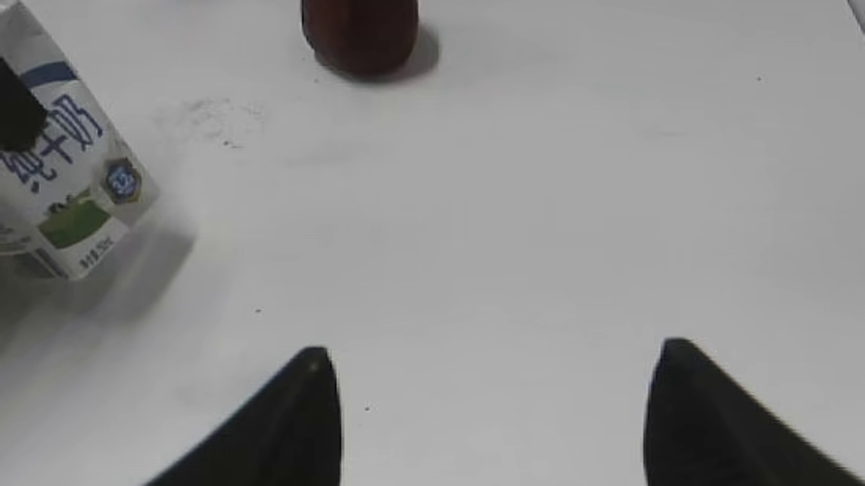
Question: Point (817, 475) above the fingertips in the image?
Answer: No.

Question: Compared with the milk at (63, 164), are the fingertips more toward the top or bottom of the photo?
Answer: The fingertips are nearer the bottom of the photo than the milk at (63, 164).

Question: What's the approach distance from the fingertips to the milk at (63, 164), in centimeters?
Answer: 21.9 centimeters ahead.

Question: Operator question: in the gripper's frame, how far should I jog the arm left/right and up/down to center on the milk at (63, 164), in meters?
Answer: Aligning the claw with the milk at (63, 164) in the end effector's frame takes 0.180 meters left and 0.032 meters down.

